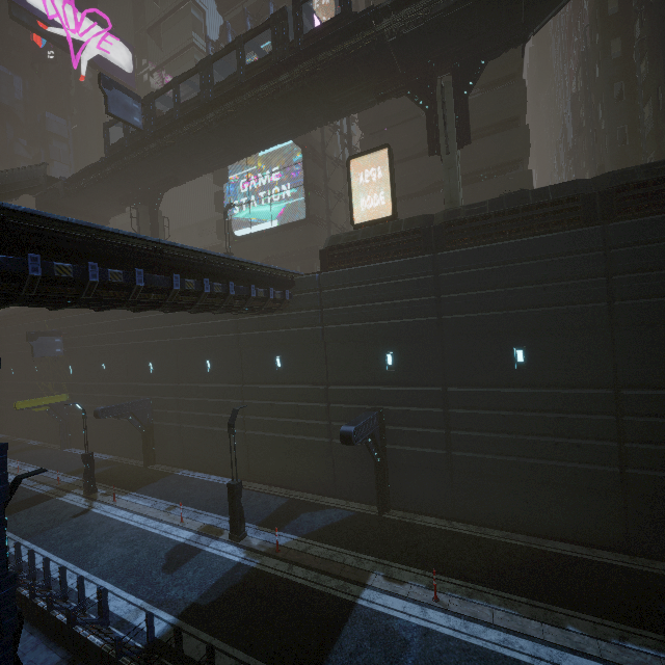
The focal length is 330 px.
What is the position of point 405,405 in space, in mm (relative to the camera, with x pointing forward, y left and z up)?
(15789, -3479, -3479)

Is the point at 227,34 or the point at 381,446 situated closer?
the point at 381,446

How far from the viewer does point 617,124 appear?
2272 centimetres

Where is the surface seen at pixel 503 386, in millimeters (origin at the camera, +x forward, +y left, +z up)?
(14008, -7201, -2254)

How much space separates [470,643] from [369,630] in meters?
2.76

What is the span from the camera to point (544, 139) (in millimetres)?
61938

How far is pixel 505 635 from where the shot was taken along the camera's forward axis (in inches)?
364

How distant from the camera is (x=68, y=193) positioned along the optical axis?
30891mm

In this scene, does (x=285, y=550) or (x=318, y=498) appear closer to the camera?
(x=285, y=550)

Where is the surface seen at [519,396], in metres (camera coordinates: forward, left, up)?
(13.38, -7.50, -2.57)

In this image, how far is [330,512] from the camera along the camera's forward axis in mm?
16188

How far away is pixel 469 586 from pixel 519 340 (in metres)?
9.01

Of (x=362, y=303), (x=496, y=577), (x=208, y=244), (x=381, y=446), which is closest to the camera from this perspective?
(x=496, y=577)

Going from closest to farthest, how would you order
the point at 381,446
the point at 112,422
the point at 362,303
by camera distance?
1. the point at 381,446
2. the point at 362,303
3. the point at 112,422

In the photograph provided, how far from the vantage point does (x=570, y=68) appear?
125 ft

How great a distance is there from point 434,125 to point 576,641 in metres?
21.6

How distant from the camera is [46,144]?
55438 mm

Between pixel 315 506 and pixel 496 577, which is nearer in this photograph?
pixel 496 577

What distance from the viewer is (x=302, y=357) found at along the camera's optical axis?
60.5ft

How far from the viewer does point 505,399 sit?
1361 centimetres

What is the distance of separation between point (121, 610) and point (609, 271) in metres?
20.7

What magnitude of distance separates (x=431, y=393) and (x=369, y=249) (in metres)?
7.65

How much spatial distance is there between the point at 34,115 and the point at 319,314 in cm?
8144
